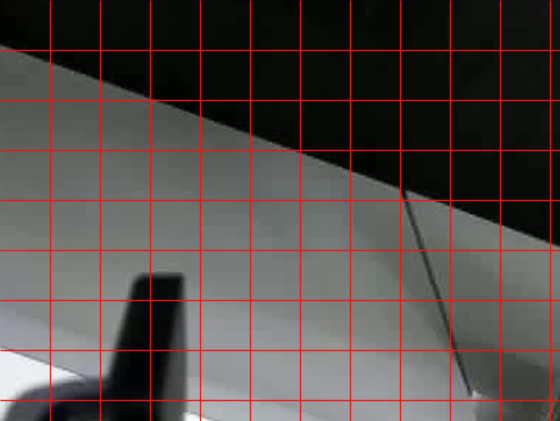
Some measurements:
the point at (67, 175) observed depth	0.805 meters
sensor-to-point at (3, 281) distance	0.567 meters
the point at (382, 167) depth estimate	1.274 meters
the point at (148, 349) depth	0.133 meters
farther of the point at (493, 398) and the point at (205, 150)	the point at (205, 150)
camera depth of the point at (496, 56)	1.238 meters
